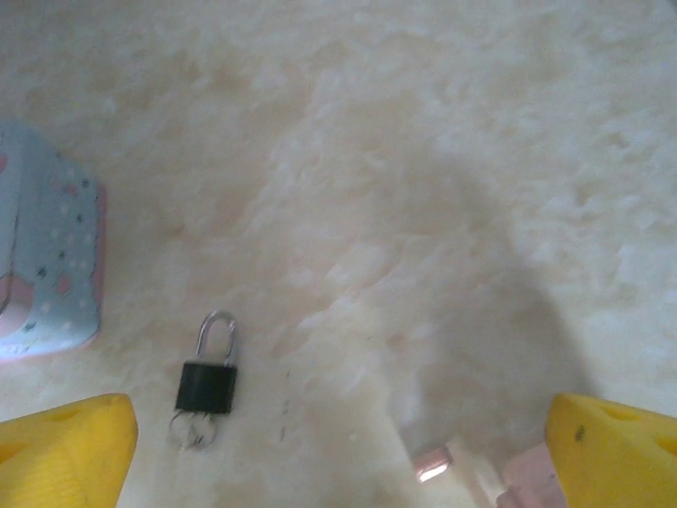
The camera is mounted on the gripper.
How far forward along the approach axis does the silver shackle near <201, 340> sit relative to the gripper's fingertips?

14.5 cm

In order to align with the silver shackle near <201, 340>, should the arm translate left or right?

left

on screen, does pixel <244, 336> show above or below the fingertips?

above

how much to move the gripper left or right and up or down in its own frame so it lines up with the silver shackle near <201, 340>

left: 8.6 cm and down: 8.8 cm

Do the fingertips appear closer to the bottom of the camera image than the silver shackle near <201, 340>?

yes

